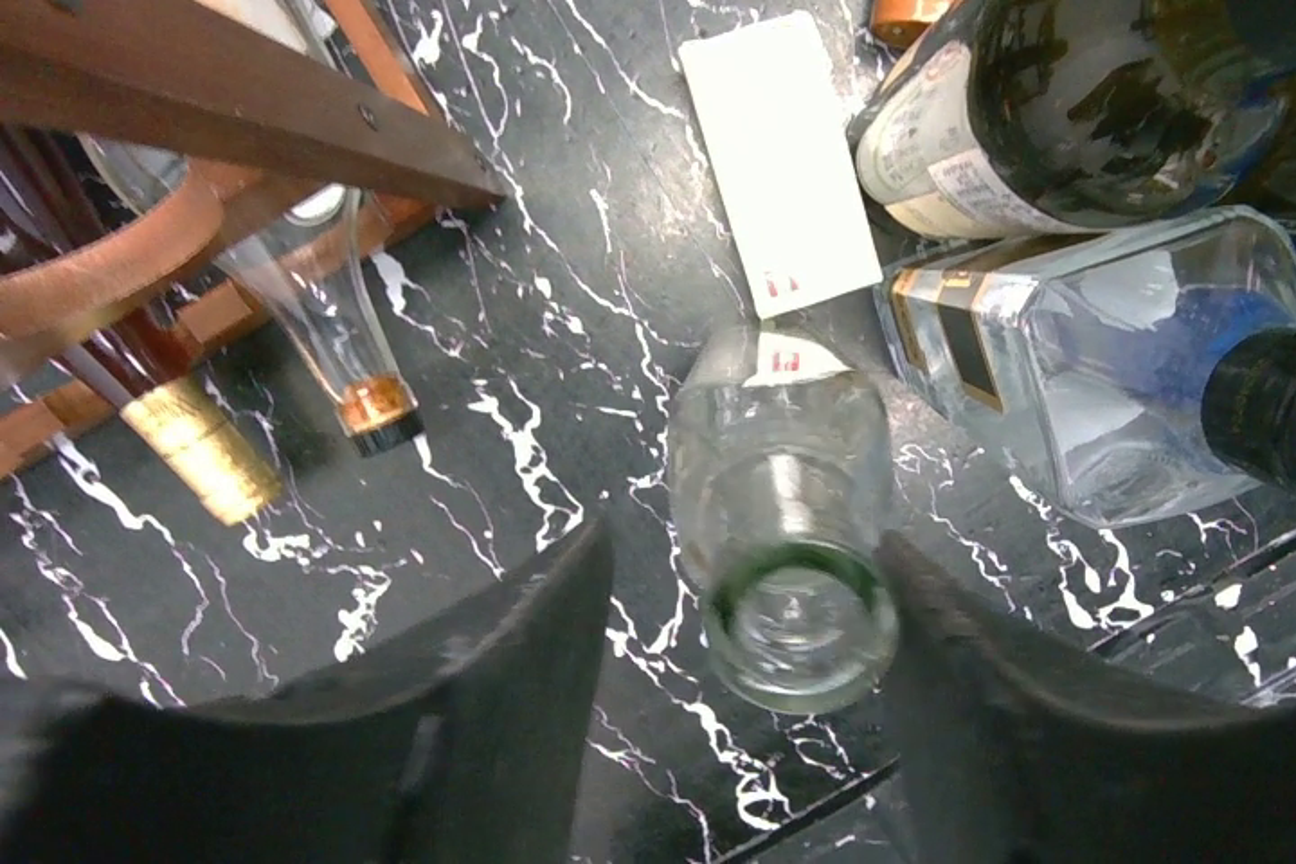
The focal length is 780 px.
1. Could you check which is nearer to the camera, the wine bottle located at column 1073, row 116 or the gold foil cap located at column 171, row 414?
Going with the wine bottle.
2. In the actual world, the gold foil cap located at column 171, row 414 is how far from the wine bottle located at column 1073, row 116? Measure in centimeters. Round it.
Somewhere around 35 cm.
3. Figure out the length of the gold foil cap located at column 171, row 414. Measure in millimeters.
Estimated 63 mm.
